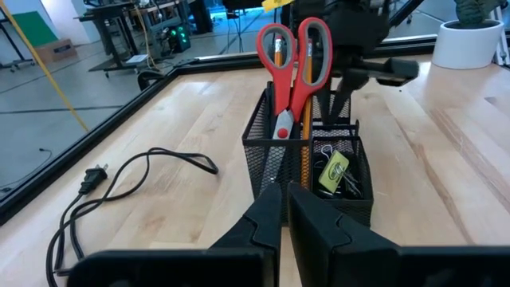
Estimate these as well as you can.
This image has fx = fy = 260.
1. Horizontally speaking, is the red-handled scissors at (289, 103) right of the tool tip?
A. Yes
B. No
A. Yes
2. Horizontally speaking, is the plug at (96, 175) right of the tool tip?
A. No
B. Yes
A. No
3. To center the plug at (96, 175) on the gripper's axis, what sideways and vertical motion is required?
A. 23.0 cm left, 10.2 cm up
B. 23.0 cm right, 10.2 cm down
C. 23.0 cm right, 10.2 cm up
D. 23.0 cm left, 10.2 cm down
D. 23.0 cm left, 10.2 cm down
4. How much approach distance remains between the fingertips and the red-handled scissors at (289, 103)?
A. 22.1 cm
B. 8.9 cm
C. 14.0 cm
C. 14.0 cm
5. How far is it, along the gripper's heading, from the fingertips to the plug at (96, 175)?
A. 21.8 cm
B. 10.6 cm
A. 21.8 cm
